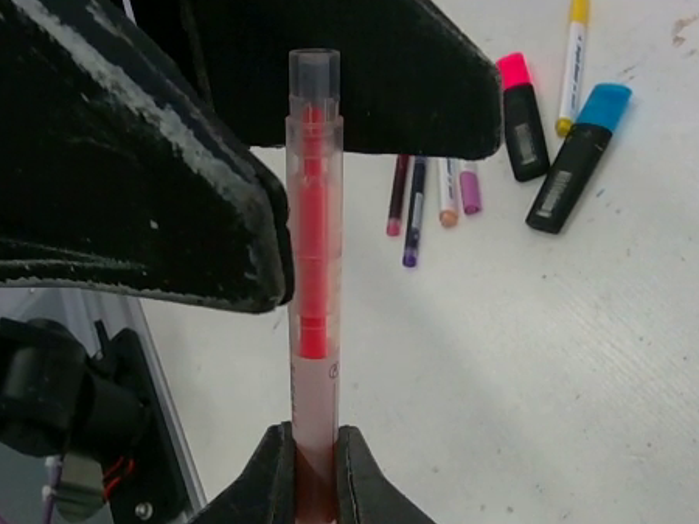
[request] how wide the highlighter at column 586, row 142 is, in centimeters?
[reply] 2.5cm
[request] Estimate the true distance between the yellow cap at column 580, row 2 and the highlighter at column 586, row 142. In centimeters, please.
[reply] 13.3cm
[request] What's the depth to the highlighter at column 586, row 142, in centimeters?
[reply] 38.6cm
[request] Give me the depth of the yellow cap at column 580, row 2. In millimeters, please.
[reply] 441mm
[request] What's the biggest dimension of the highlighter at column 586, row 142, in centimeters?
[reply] 10.7cm
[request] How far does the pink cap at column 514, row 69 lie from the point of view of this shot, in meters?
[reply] 0.439m
